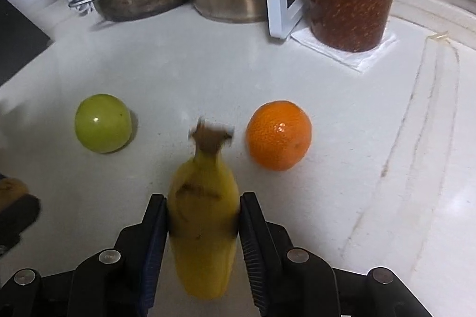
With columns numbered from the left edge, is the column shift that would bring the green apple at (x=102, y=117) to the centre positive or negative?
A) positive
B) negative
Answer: A) positive
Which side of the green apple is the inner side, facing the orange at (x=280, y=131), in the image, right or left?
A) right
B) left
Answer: A) right
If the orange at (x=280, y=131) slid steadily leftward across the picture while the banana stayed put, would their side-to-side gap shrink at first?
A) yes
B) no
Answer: A) yes
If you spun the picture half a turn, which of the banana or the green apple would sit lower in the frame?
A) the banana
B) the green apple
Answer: B) the green apple
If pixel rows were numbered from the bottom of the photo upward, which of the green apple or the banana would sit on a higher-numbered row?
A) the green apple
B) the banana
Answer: A) the green apple
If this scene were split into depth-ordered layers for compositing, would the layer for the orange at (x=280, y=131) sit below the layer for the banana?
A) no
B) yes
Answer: B) yes
